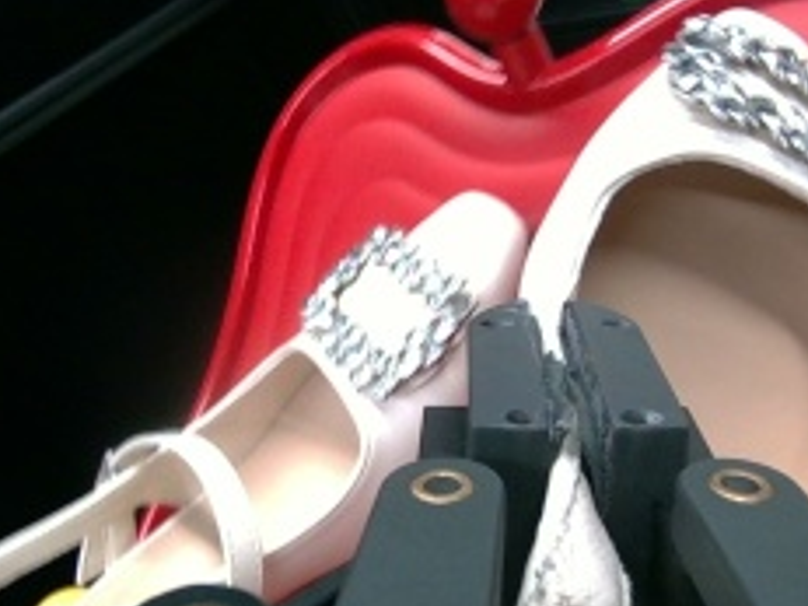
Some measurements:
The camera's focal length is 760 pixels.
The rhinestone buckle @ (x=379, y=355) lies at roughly 21.0cm from the camera.
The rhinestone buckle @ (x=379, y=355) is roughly 4.1cm across.
